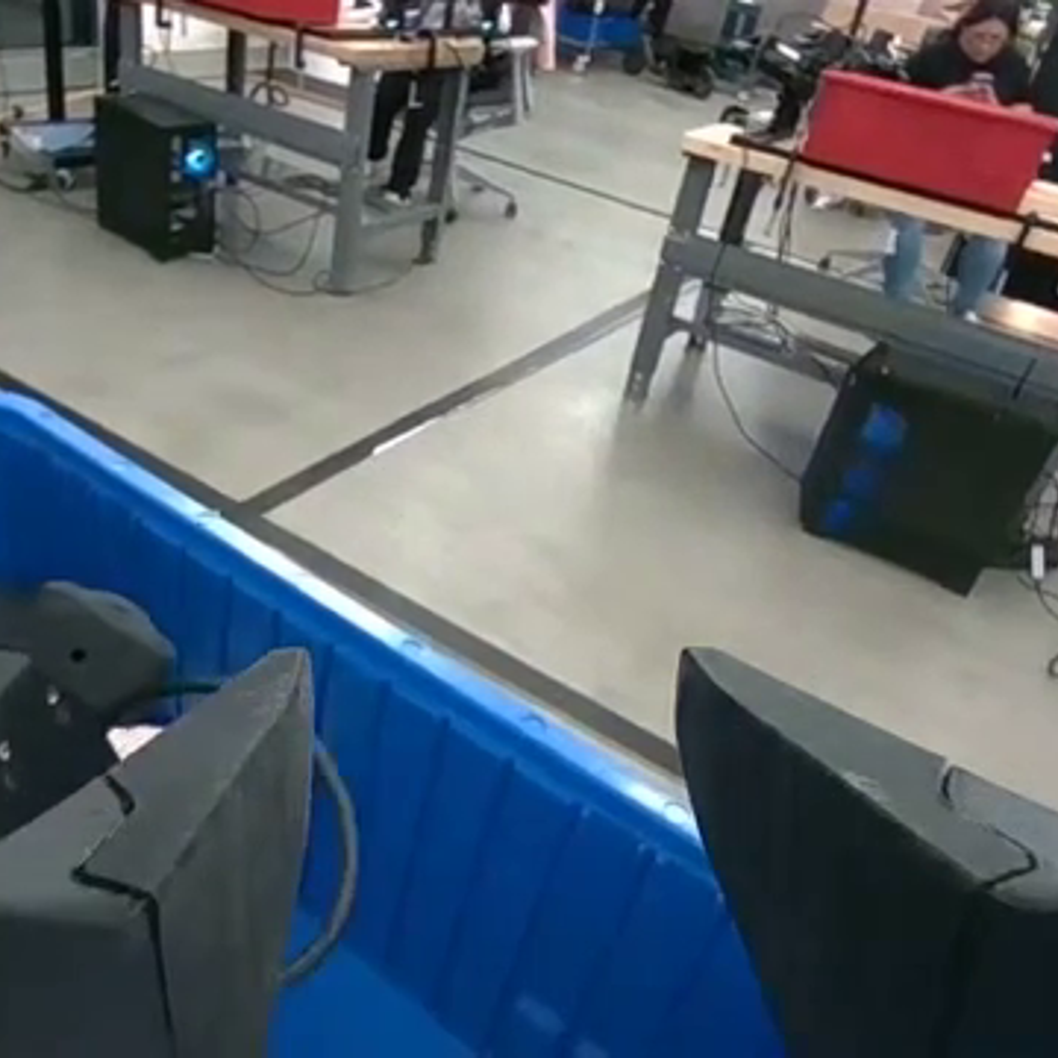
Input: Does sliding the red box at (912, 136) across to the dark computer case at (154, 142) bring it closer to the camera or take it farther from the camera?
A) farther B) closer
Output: A
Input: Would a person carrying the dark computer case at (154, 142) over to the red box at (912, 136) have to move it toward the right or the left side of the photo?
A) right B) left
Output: A
